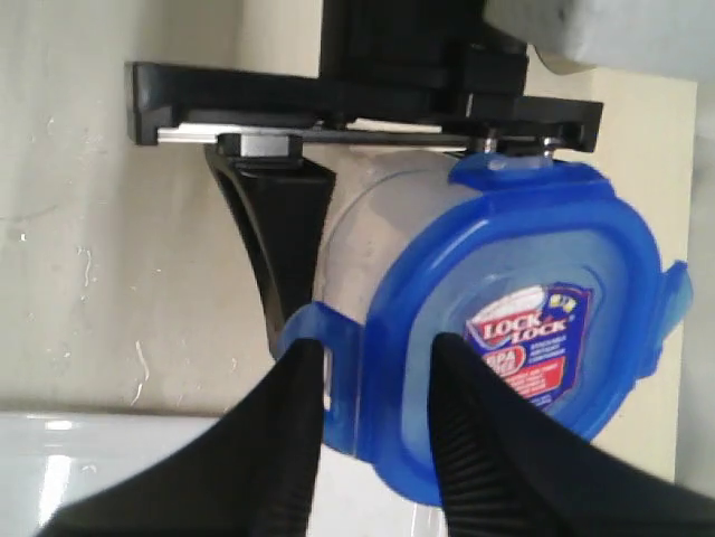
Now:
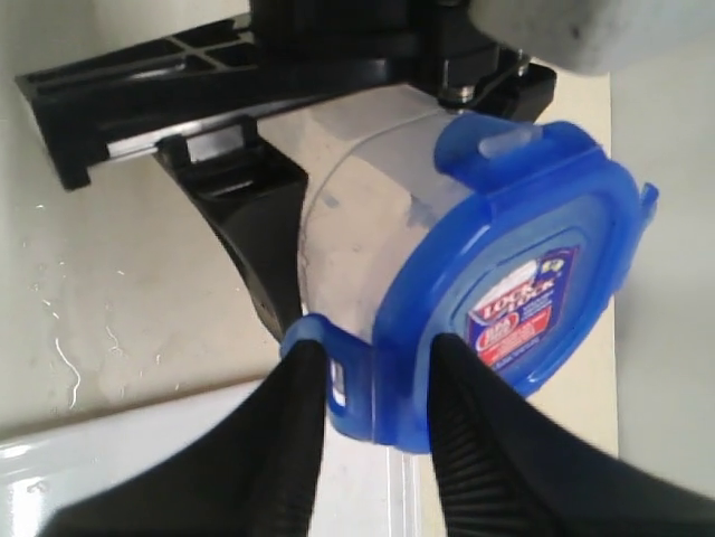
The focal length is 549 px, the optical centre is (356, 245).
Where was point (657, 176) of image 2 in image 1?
out of view
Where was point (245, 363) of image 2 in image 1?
hidden
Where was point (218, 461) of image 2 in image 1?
on the gripper
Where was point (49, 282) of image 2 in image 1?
[145, 285]
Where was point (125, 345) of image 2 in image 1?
[192, 356]
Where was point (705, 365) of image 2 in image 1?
out of view
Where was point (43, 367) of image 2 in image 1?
[120, 357]
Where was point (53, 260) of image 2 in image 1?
[152, 266]
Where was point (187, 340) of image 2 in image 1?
[244, 366]
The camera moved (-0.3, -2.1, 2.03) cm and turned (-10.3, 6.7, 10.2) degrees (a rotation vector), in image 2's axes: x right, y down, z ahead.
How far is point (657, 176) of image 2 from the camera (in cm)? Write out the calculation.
In image 1: out of view, so can't triangulate
Depth ≈ 53.8 cm
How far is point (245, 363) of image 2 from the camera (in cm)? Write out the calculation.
In image 1: hidden, so can't triangulate
Depth ≈ 27.4 cm
